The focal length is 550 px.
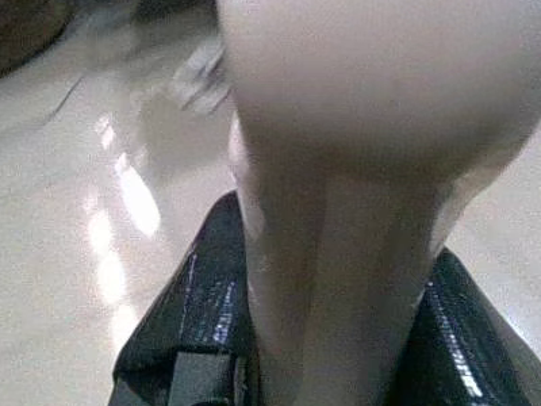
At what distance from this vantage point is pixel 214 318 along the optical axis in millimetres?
62

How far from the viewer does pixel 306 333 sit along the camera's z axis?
60 millimetres

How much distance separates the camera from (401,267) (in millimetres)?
54

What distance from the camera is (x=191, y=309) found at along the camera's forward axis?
63 millimetres

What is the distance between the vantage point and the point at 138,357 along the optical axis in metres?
0.061

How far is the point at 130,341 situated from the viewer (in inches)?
2.66

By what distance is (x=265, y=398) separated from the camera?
0.237 feet

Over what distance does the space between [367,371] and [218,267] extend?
0.021 meters

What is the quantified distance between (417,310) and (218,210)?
3.2 cm

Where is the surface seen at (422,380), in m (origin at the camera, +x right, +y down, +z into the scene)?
(0.017, 0.020, 0.061)

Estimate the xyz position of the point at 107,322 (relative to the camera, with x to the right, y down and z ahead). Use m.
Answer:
(-0.286, 0.210, 0.967)

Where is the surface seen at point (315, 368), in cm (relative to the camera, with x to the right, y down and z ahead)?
(0.5, 1.9, 6.4)

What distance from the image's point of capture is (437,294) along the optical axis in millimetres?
67

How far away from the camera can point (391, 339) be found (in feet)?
0.201
